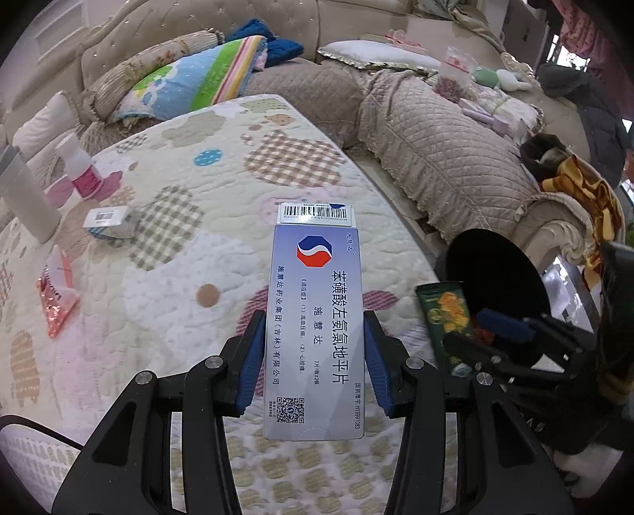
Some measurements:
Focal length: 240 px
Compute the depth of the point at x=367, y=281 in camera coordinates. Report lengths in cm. 20.6 centimetres
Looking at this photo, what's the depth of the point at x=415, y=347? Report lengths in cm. 17.6 centimetres
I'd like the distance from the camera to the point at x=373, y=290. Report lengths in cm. 20.2 centimetres
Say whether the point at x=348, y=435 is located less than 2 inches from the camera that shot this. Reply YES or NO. NO
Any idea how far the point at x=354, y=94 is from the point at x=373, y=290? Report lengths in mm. 1037 millimetres
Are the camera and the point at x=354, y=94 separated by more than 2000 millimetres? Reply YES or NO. NO
